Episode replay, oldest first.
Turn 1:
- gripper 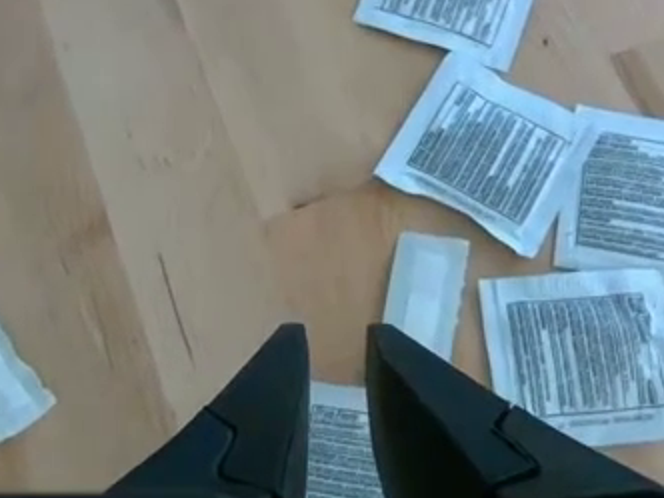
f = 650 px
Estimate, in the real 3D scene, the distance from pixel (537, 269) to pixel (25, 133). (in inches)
Close to 6.7in.
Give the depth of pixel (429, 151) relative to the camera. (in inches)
I'd say 8.4in.
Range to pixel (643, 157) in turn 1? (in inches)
It's roughly 8.5in from the lens.
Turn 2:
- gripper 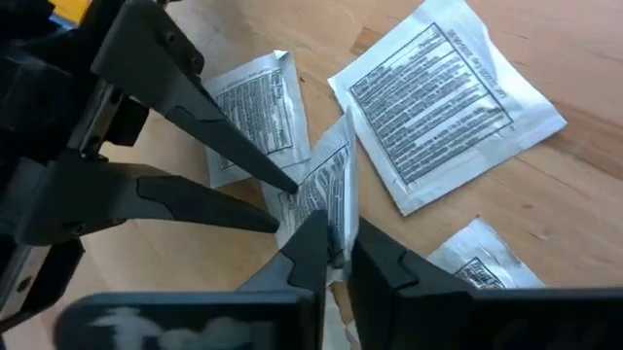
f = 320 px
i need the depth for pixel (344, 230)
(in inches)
3.7in.
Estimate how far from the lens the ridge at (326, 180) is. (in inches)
The camera is 4.3in from the ridge at (326, 180).
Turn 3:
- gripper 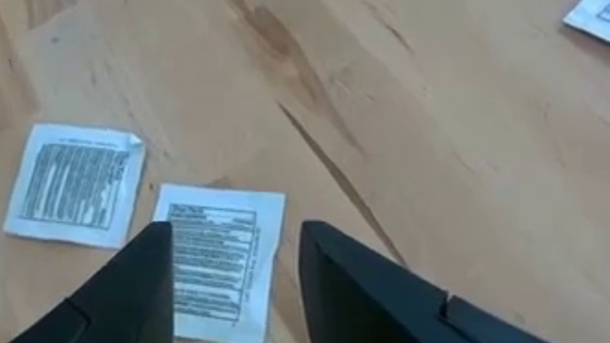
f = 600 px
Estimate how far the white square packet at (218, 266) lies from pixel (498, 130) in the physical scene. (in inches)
They're about 4.3in apart.
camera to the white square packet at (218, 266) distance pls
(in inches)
The white square packet at (218, 266) sits about 8.5in away.
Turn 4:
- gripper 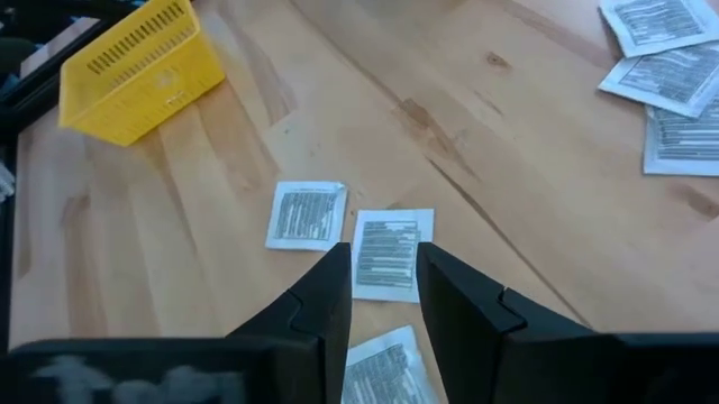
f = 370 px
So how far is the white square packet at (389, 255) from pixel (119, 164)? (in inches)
Roughly 11.7in.
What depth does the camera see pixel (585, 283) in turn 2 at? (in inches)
It's about 3.0in away.
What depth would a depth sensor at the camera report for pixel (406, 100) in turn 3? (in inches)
9.3in, roughly.
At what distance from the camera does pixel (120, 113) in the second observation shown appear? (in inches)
It's roughly 5.3in from the lens.
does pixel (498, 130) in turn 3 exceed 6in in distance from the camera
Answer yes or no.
yes
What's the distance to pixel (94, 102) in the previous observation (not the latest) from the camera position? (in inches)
Around 10.0in.
